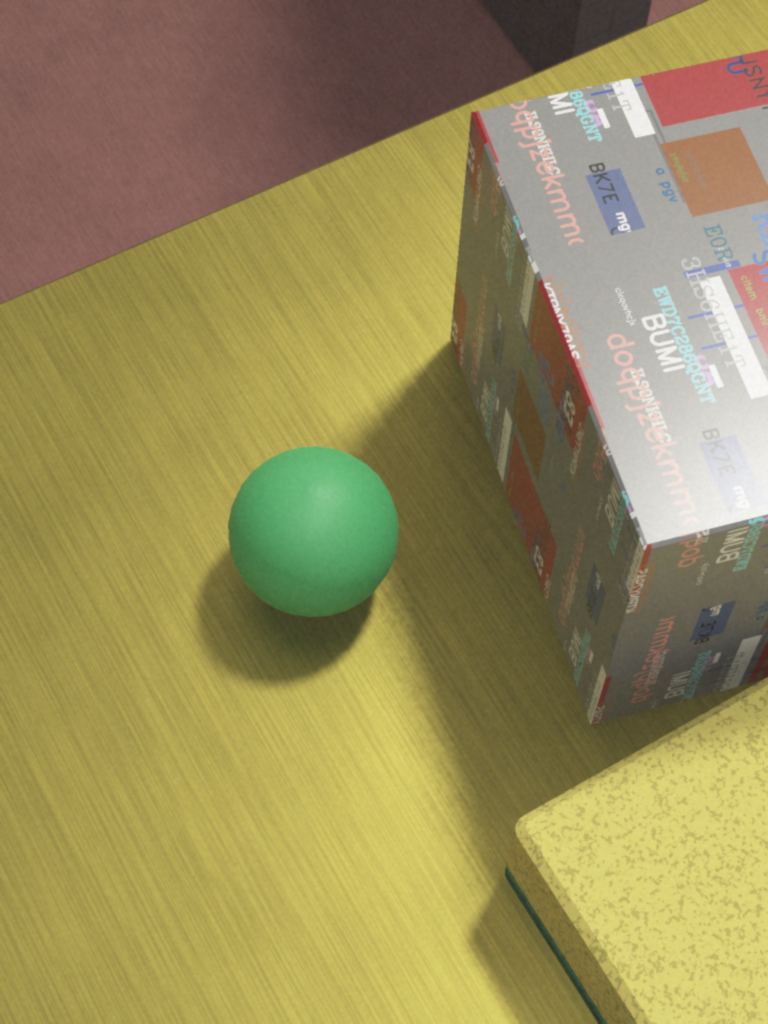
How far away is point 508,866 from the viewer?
421mm

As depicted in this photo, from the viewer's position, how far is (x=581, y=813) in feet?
1.320

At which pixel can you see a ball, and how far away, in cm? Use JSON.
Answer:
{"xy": [313, 531], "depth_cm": 42.7}

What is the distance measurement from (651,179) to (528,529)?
94mm

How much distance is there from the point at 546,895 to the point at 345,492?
9.9 centimetres

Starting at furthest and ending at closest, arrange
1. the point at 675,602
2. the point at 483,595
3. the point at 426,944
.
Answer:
1. the point at 483,595
2. the point at 426,944
3. the point at 675,602

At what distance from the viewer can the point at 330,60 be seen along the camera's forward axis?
1634mm

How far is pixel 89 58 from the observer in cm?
162.9

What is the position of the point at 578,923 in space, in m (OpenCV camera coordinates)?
(0.040, 0.084, 0.392)

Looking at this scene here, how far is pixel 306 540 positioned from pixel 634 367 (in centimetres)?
8.7

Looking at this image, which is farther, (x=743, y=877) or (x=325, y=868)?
(x=325, y=868)

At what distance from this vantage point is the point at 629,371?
0.386 metres

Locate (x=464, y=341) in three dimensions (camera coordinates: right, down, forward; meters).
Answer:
(0.020, -0.043, 0.480)

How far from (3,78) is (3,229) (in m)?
0.158

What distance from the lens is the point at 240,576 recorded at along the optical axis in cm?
46.3

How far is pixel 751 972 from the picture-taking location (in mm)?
387

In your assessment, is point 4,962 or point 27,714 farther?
point 27,714

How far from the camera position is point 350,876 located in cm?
42.8
